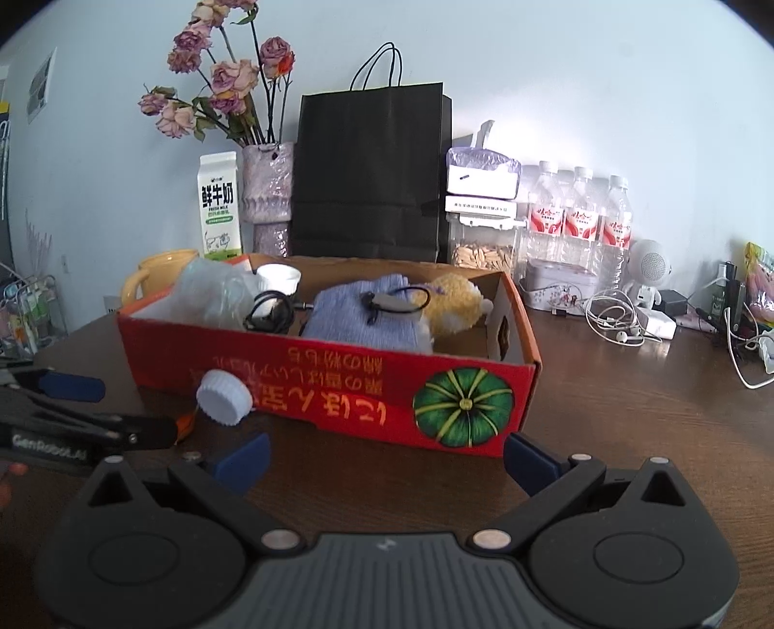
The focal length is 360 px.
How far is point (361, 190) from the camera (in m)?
0.53
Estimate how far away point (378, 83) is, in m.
0.53
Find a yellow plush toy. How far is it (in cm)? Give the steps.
Position in the image: (457, 303)
Edge pixels: (443, 275), (464, 330)
Size in pixels = √((464 - 443)² + (330 - 275)²) = 59 px
Physical size ≈ 5.6 cm
Distance from the camera = focal length · physical size / size in pixels = 360 · 5.6 / 59 = 34.2 cm
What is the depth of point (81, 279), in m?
1.07
